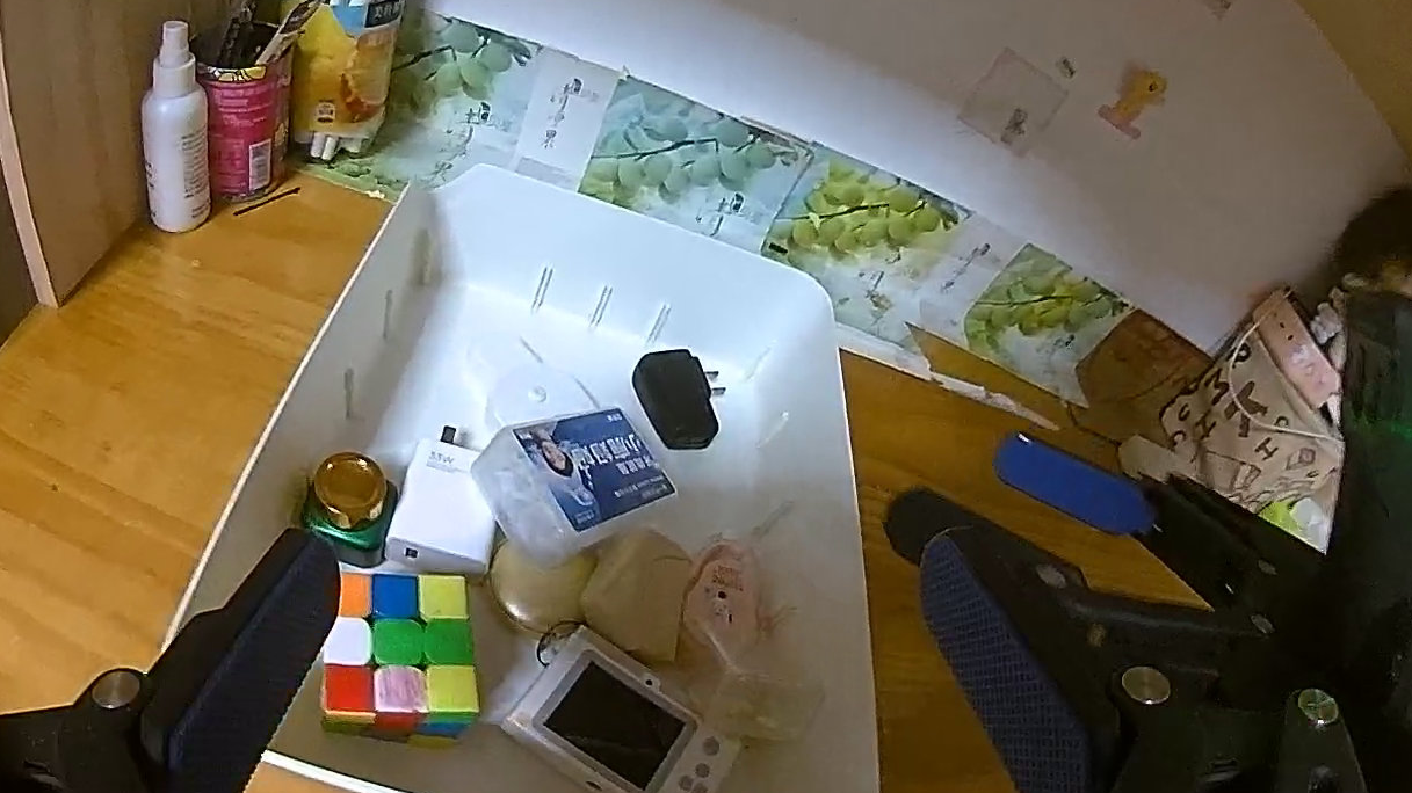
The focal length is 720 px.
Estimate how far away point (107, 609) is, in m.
0.230
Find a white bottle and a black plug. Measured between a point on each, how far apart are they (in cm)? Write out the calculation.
White bottle: pixel (172, 103), depth ~ 32.8 cm
Black plug: pixel (675, 391), depth ~ 39.9 cm
Offset in the image plane ~ 32.5 cm
Depth offset = 39.9 - 32.8 = 7.1 cm
Straight-line distance = sqrt(offset in the image plane**2 + depth offset**2) = sqrt(32.5**2 + 7.1**2) = 33.3 cm
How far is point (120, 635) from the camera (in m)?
0.226
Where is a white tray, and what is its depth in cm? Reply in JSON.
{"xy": [476, 266], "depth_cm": 42.3}
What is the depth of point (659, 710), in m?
0.264
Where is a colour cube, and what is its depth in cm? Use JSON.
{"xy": [398, 648], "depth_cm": 22.2}
